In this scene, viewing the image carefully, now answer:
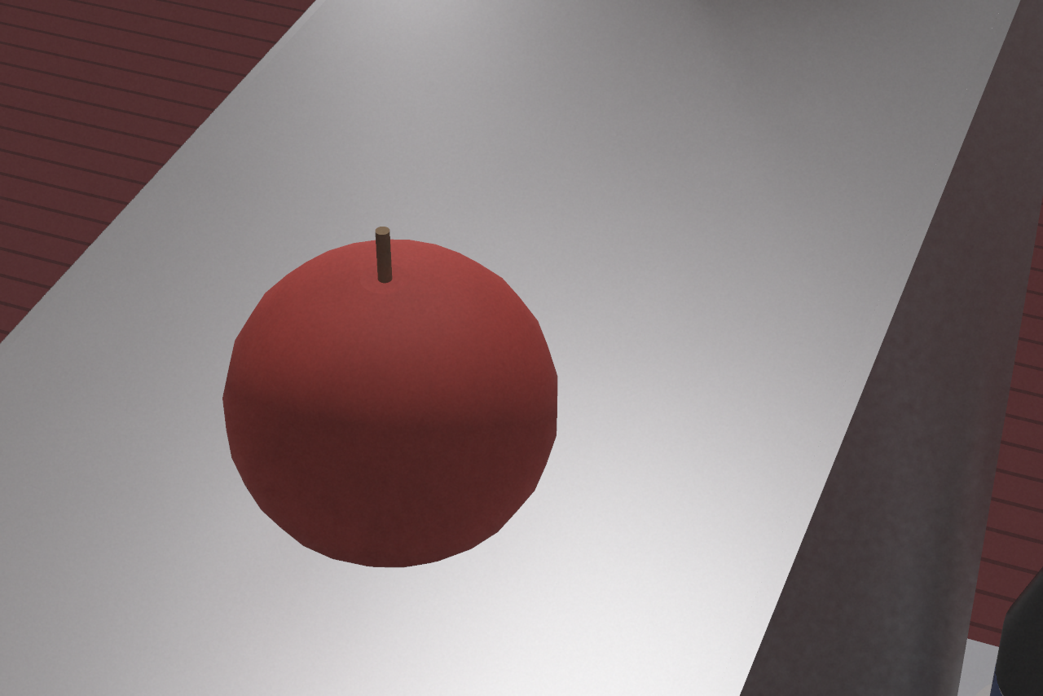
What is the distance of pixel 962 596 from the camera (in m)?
0.84

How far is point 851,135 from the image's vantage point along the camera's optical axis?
51.4 centimetres

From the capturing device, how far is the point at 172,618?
0.39 m

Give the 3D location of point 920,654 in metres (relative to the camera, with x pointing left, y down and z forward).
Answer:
(-0.130, 0.100, 0.713)

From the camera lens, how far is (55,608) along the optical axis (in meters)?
0.39

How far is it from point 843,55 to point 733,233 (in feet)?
0.27

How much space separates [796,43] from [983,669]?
1.747 feet

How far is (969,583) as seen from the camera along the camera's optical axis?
86.2 cm

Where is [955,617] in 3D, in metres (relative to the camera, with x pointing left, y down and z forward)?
(-0.165, 0.102, 0.830)

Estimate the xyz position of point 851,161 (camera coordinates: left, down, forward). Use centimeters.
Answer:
(-7.6, -4.3, 50.5)

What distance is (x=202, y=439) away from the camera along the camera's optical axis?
42.9cm

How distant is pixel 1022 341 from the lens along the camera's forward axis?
2.58m

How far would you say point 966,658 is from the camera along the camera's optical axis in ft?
3.33

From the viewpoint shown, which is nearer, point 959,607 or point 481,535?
point 481,535

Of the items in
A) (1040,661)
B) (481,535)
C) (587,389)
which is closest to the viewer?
(481,535)

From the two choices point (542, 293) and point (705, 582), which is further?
point (542, 293)

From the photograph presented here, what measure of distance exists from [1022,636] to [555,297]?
1.371ft

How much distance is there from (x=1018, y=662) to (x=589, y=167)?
396 millimetres

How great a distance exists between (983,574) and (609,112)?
183.4 cm

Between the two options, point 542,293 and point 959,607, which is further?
point 959,607

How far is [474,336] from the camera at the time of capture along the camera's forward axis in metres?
0.37

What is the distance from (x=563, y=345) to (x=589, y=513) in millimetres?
52

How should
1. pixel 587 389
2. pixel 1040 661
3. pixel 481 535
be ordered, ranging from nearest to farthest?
pixel 481 535, pixel 587 389, pixel 1040 661
